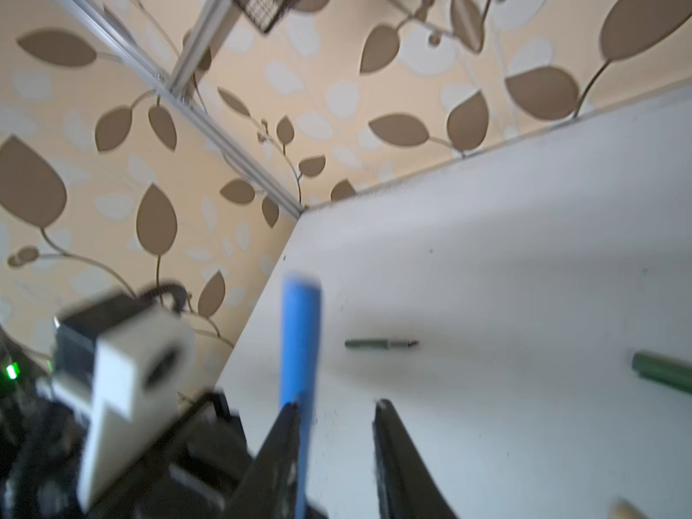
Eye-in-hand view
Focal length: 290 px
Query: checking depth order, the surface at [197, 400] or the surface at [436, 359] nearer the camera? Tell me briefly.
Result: The surface at [197, 400], it seems.
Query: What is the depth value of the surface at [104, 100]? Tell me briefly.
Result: Its depth is about 59.6 centimetres.
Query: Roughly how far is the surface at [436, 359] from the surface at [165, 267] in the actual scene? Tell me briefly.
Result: ~61.2 centimetres
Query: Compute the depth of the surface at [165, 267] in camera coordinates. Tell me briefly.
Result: The camera is 65.5 centimetres from the surface at [165, 267].
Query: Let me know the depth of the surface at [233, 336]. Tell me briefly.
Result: Around 75.5 centimetres.
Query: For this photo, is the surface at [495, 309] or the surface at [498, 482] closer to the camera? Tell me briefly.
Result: The surface at [498, 482], it seems.
